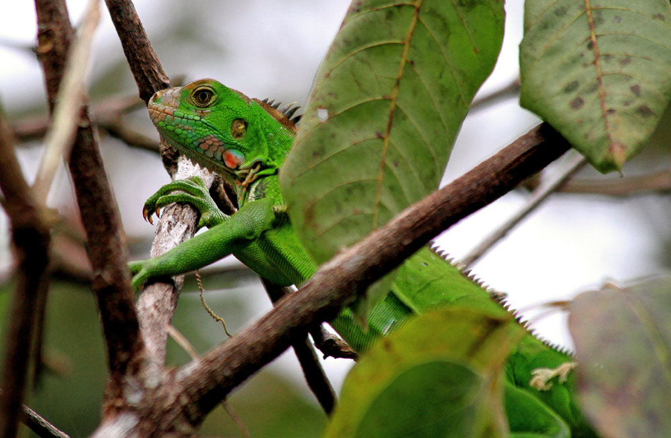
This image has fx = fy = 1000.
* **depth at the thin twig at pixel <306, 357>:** 448 millimetres
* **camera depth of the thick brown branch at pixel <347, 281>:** 293 millimetres
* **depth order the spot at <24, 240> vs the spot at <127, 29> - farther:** The spot at <127, 29>
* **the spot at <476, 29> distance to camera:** 326 millimetres
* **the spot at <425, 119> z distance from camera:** 322 millimetres
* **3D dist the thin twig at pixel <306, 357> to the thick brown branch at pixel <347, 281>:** 162 millimetres
